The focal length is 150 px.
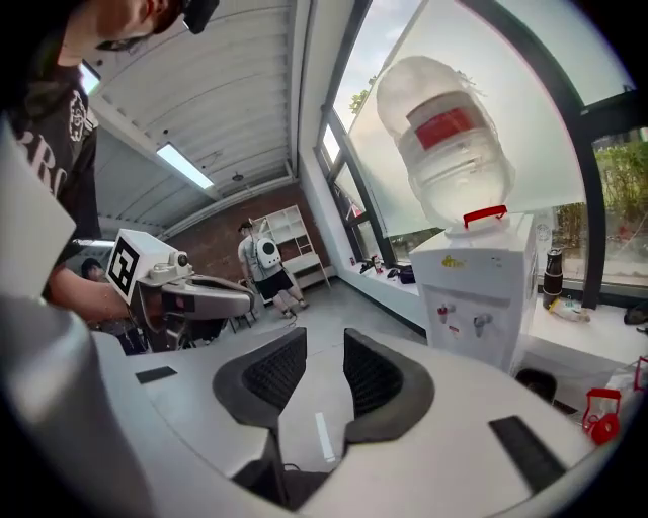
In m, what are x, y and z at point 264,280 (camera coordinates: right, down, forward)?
(-0.958, 0.406, 2.292)

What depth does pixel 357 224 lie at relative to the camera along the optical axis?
2260 mm

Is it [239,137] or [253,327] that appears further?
[253,327]

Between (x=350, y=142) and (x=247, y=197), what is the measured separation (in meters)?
2.662

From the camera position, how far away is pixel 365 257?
8.547 feet

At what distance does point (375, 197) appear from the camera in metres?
1.611

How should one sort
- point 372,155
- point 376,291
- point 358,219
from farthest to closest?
point 358,219 > point 376,291 > point 372,155

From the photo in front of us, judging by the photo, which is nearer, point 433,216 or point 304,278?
point 433,216

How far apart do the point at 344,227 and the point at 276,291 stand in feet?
5.186

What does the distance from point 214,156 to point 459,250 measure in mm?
3086

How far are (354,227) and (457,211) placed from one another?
7.521 feet

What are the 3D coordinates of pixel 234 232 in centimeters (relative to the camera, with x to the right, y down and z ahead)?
(-215.7, -53.7, 328.7)

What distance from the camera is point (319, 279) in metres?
3.608

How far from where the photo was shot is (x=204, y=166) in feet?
6.462

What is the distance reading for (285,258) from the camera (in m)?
3.338

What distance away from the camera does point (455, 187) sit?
0.879 ft

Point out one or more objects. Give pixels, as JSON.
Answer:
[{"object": "dispenser", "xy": [476, 298]}]

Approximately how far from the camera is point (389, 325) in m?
1.343
